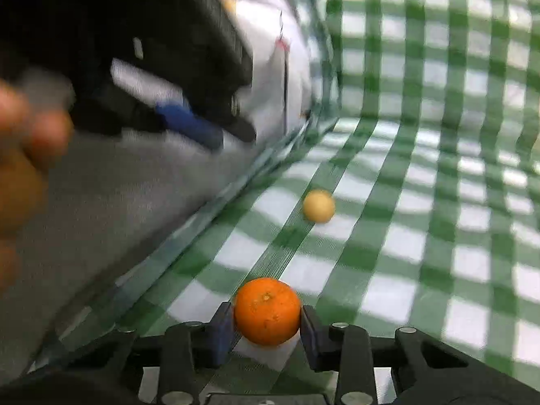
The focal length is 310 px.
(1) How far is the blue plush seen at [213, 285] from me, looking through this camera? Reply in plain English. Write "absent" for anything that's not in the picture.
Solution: absent
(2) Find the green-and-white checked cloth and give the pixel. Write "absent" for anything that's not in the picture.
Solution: [453, 218]
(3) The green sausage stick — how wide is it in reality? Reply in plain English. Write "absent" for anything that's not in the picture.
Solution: absent
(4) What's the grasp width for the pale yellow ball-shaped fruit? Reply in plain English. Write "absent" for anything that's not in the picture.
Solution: The span of the pale yellow ball-shaped fruit from edge to edge is 0.028 m.
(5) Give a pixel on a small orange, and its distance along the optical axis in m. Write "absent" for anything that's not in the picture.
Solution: [266, 310], 0.127 m
